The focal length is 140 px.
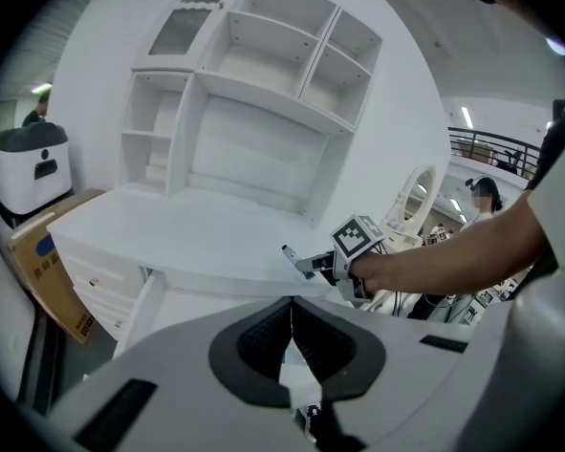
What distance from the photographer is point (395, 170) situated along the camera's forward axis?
97.0cm

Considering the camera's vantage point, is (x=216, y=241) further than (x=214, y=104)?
No

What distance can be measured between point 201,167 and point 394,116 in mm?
1364

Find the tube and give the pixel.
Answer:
[293,257]

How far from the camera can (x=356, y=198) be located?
1.004m

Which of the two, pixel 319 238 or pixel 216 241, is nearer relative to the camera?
pixel 216 241

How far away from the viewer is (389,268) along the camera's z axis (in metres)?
0.208

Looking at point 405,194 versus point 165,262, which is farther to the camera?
point 405,194

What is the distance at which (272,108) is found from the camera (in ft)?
1.930

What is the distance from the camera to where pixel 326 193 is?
704 millimetres

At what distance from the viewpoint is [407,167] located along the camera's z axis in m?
0.983

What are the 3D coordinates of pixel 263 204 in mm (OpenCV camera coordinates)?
(-111, -121, 825)

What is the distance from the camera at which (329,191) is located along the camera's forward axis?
2.247 ft

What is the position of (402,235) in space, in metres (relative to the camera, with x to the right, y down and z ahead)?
(1.046, 0.086, 1.041)

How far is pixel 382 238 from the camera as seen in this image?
0.749 ft

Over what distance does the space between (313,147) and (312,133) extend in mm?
82

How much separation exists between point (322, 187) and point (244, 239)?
50.7 centimetres

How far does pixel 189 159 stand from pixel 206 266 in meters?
0.615
